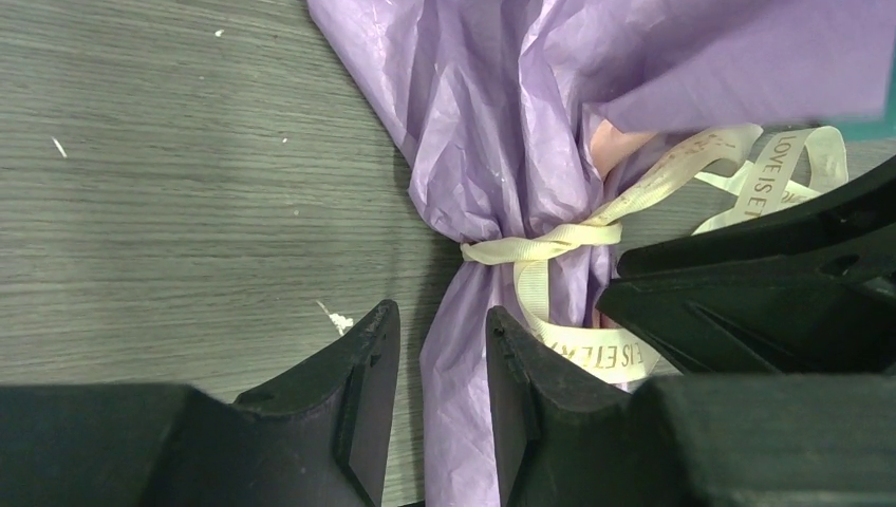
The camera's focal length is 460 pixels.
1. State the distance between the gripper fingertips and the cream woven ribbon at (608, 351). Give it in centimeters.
About 7.3 centimeters.
